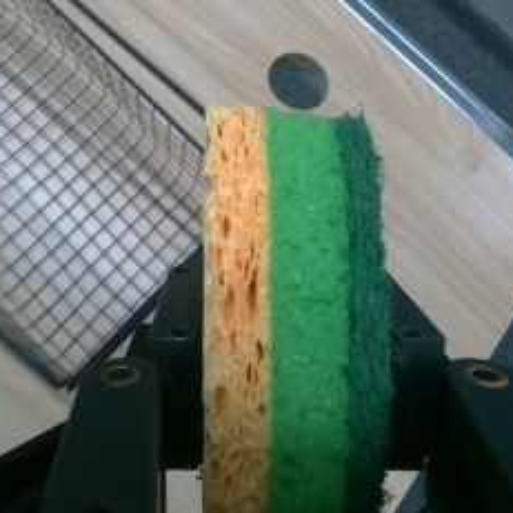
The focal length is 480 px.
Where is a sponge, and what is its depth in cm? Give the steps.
Position in the image: (296, 283)
Endpoints: (205, 318), (389, 318)
Size in pixels = 389 - 205 = 184 px
Physical size ~ 2.6 cm
Distance = focal length * physical size / size in pixels = 480 * 2.6 / 184 = 6.8 cm
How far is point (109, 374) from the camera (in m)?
0.073
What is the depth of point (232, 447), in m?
0.067
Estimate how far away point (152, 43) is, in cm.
35.8
